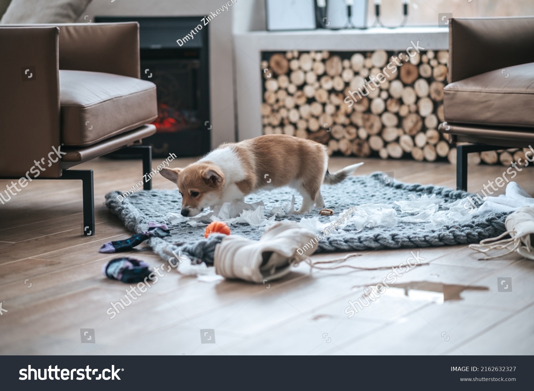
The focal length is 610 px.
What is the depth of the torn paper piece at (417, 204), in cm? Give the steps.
Endpoints: (393, 202), (441, 202)
Actual size ≈ 17.9 cm
Apparent size = 441 − 393 = 48 px
Depth = focal length × actual size / apparent size = 610 × 17.9 / 48 = 227.5 cm
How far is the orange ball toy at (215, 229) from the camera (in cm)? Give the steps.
Endpoints: (204, 233), (230, 230)
Actual size ≈ 8.1 cm
Apparent size = √((230 − 204)² + (233 − 230)²) = 26 px
Depth = focal length × actual size / apparent size = 610 × 8.1 / 26 = 190.0 cm
